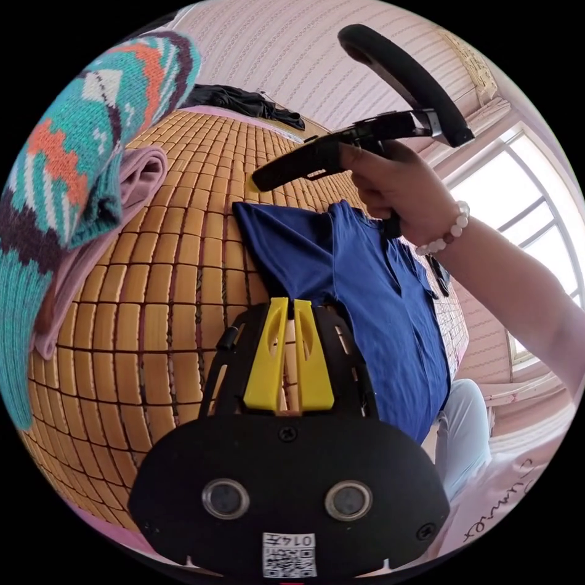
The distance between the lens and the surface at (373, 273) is 323 millimetres.
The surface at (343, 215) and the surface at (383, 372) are 310 millimetres apart.
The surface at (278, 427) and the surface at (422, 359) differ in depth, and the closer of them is the surface at (278, 427).
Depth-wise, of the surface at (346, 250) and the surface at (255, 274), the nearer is the surface at (255, 274).
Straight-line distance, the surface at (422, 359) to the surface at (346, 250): 295 millimetres.
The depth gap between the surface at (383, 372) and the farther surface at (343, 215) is 113 millimetres.
